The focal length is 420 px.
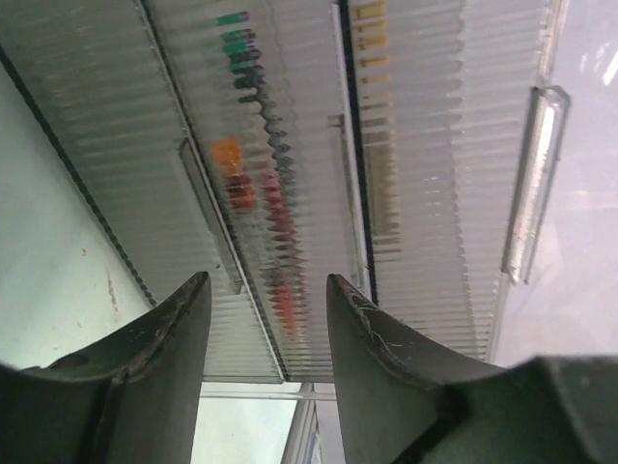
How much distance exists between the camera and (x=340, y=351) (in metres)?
0.125

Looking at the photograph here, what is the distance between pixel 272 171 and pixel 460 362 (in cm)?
9.2

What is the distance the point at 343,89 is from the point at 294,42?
0.062 ft

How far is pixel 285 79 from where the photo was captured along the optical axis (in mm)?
120

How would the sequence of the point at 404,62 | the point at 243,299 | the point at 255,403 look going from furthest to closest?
the point at 255,403
the point at 243,299
the point at 404,62

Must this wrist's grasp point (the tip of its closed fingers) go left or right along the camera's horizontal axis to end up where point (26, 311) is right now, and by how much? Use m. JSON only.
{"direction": "left", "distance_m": 0.075}

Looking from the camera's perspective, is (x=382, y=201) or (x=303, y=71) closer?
(x=303, y=71)

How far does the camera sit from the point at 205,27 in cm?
11.1

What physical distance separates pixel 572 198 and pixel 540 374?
39.4cm

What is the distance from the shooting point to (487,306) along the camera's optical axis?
0.175 metres

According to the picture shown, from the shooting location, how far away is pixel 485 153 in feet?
0.420

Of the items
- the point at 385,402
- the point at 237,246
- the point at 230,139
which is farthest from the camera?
the point at 237,246

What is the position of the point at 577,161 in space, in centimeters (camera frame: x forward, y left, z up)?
(34.3, -21.1, 5.5)

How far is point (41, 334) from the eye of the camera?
128 mm

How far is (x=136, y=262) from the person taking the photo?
17.7cm

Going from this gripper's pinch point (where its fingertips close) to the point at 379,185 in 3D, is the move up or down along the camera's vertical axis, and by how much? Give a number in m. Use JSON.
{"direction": "up", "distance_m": 0.034}

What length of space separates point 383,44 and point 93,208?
12.1cm

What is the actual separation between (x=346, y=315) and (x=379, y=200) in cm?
4.8

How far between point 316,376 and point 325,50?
0.170 meters

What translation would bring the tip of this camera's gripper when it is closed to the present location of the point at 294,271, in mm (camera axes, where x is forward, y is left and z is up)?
(25, -7, 2)

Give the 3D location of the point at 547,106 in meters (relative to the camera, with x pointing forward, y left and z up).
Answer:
(0.114, -0.062, 0.033)

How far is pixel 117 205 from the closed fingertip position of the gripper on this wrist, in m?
0.068

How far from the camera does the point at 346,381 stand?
0.378ft

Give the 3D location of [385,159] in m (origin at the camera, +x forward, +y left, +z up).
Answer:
(0.134, -0.024, 0.023)

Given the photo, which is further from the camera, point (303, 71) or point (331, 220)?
point (331, 220)

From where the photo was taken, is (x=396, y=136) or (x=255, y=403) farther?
(x=255, y=403)

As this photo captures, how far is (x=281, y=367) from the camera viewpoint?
0.223 meters
